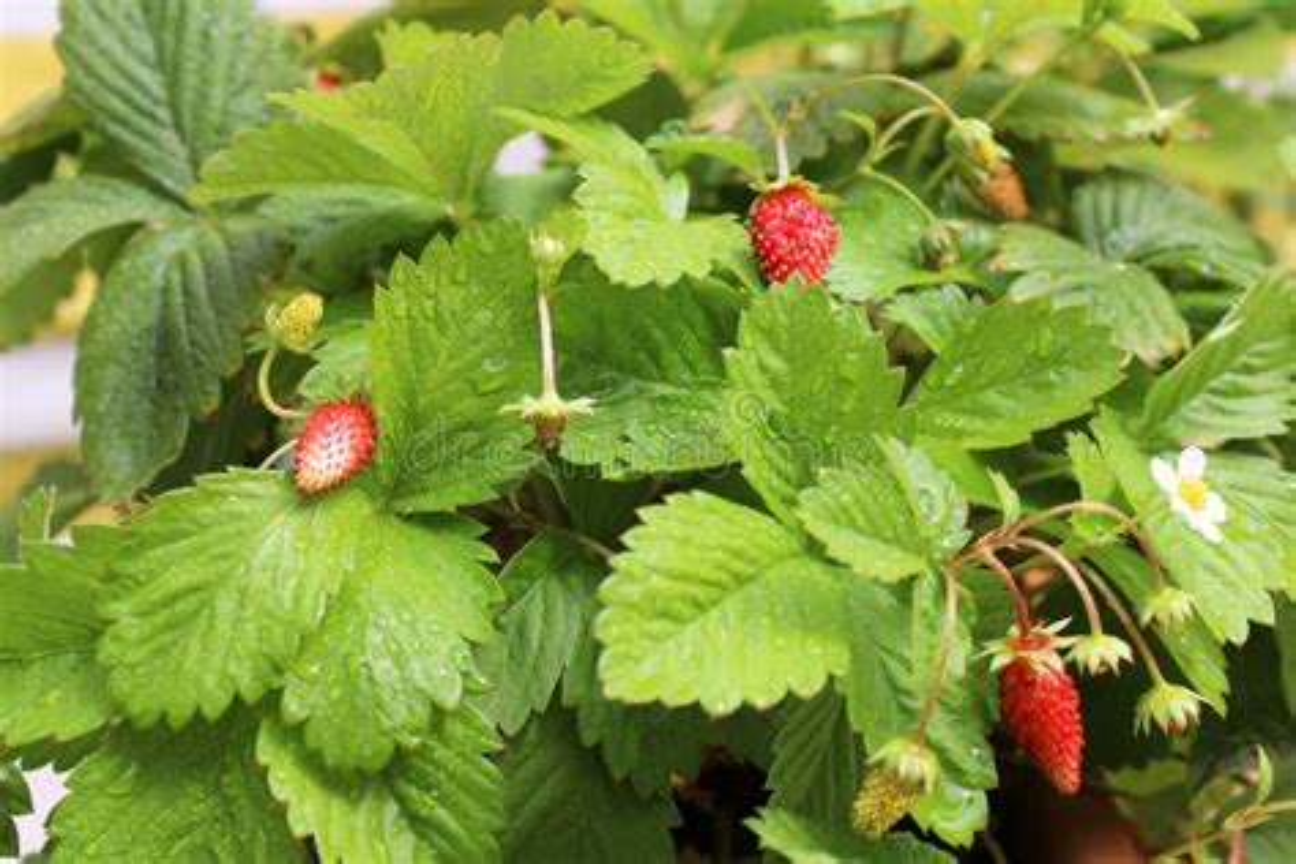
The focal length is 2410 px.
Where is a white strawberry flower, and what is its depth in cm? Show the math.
Pixel: (1190, 493)
Edges: (1163, 460), (1220, 540)
Span in the image = sqrt((1220 - 1163)**2 + (540 - 460)**2) = 98 px
Actual span ~ 1.2 cm
Depth = focal length * actual span / span in the image = 2410 * 1.2 / 98 = 29.5 cm
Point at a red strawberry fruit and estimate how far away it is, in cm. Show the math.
Pixel: (1043, 709)
Edges: (1021, 638), (1067, 794)
Span in the image = sqrt((1067 - 1021)**2 + (794 - 638)**2) = 163 px
Actual span ~ 2.0 cm
Depth = focal length * actual span / span in the image = 2410 * 2.0 / 163 = 29.6 cm
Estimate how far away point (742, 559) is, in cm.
28.9
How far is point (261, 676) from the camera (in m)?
0.290
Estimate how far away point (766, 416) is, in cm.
30.1
